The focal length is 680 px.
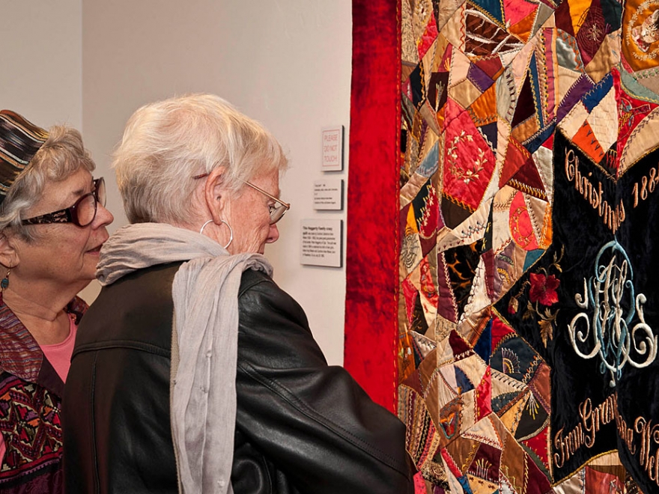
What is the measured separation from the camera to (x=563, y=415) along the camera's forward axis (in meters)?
1.55

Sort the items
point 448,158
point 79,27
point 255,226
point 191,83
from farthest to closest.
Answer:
point 79,27 > point 191,83 > point 448,158 > point 255,226

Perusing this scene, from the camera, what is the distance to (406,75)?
1.98m

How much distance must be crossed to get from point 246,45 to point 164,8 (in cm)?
64

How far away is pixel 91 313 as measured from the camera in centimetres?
125

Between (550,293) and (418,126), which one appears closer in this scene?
(550,293)

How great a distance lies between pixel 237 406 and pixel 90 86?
2.95 meters

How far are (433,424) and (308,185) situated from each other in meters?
0.93

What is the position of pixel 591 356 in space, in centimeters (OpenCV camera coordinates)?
(57, 24, 149)

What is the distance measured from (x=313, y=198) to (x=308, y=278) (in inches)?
11.1

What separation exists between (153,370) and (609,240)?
3.19 feet

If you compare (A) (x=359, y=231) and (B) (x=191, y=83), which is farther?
(B) (x=191, y=83)

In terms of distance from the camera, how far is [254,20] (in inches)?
103

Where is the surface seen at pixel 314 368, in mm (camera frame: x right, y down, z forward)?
(-24, 188, 1052)

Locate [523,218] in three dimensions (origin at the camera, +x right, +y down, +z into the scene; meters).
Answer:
(0.47, -0.07, 1.65)

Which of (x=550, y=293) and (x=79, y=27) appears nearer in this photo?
(x=550, y=293)

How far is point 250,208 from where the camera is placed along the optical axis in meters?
1.29

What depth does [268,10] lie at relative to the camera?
2541 mm

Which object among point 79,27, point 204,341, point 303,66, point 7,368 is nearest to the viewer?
point 204,341

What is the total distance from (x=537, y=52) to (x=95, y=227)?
1.19m

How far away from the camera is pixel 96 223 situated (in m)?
1.80

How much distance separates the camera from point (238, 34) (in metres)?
2.68

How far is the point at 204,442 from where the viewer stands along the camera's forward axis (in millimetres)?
1033
